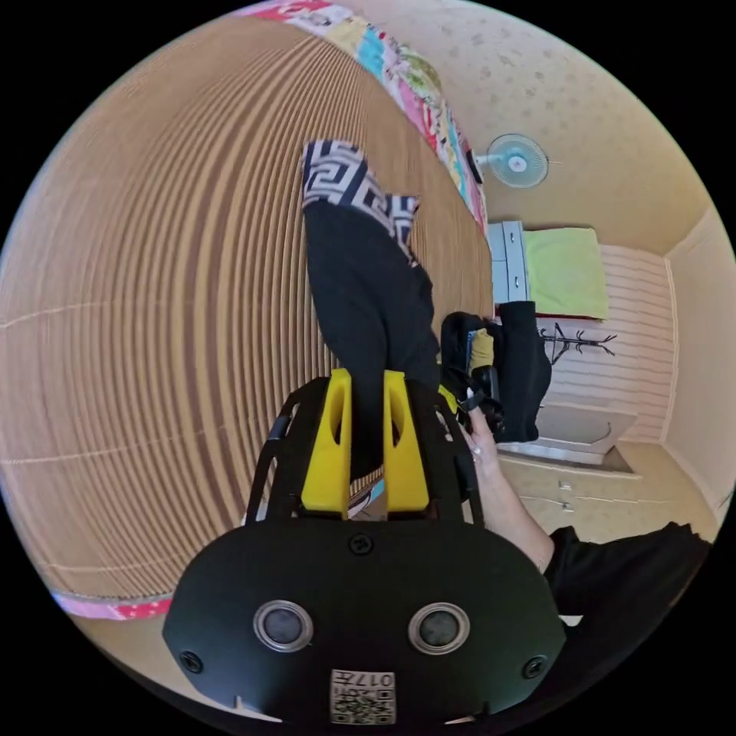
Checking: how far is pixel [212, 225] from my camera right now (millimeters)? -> 124 millimeters
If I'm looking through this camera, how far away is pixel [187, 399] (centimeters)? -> 13.5 centimeters
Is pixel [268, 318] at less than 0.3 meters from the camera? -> yep
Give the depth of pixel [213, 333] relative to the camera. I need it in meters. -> 0.147 meters
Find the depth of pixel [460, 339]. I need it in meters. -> 0.479 meters
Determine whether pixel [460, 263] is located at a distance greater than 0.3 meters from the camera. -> yep
